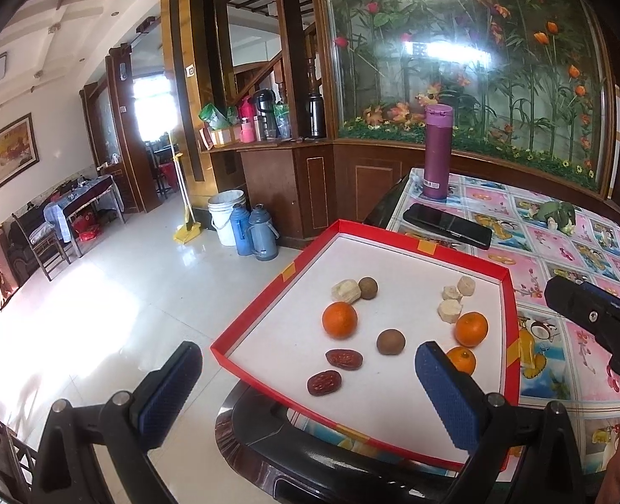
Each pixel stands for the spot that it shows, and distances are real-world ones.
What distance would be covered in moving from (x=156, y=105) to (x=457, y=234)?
438.8 cm

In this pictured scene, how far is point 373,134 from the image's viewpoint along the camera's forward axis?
1381 millimetres

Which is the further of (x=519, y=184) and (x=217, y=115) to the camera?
(x=217, y=115)

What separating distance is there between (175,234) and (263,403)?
93.37 inches

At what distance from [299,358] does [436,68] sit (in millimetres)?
1532

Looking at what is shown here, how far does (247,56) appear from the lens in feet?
11.81

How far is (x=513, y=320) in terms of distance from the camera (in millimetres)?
209

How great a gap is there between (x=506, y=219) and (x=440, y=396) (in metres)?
0.56

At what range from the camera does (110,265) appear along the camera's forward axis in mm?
1954

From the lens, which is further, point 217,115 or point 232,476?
point 217,115

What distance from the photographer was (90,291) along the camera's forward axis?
164.2 cm

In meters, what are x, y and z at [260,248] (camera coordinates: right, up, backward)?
(-0.330, 0.027, -1.722)

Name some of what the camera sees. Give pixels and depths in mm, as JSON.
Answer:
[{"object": "red-rimmed white tray", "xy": [505, 278], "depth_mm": 270}, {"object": "purple bottle", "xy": [437, 152], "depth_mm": 501}, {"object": "black phone", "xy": [447, 230], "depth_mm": 402}]

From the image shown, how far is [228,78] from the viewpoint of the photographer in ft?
5.74

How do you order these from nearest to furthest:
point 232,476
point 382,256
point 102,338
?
point 382,256
point 232,476
point 102,338

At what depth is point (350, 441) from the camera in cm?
16.0

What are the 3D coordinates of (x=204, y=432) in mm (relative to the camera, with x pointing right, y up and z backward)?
(-429, -724, -792)

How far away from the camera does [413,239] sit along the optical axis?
1.103 ft
